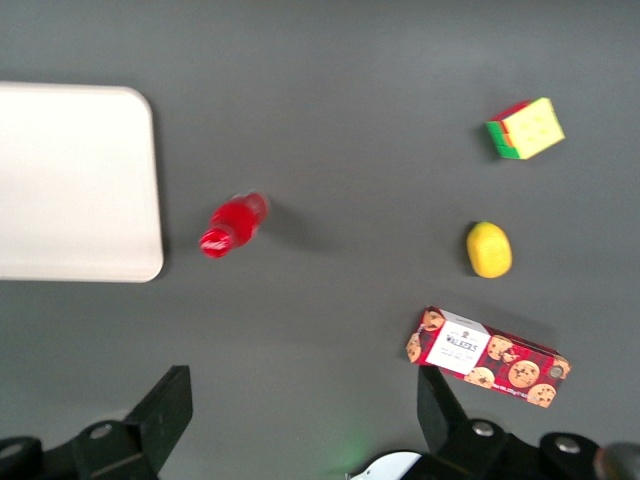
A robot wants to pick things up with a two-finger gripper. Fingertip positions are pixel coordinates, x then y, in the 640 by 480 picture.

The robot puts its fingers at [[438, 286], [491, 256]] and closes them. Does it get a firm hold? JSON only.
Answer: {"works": false, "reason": "finger_hits_object"}

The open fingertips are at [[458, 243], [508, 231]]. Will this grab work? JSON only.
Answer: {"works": true}

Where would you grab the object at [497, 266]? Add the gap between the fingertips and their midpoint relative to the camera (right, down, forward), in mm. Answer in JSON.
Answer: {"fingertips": [[458, 263], [511, 232]], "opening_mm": 88, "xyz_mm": [233, 11, 561]}

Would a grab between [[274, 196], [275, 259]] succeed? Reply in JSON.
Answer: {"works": false, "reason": "misses"}

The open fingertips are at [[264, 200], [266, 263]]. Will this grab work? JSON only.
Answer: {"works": false, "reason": "misses"}

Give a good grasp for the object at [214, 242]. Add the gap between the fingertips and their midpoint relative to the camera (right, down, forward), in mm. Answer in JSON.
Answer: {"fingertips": [[206, 214], [247, 247]], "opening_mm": 54, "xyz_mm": [-102, -9, 405]}

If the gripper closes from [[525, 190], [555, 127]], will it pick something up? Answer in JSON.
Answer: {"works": false, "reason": "slips"}

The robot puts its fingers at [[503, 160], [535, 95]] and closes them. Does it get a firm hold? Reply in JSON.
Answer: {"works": true}

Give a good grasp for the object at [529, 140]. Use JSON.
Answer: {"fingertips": [[507, 100], [537, 155]]}

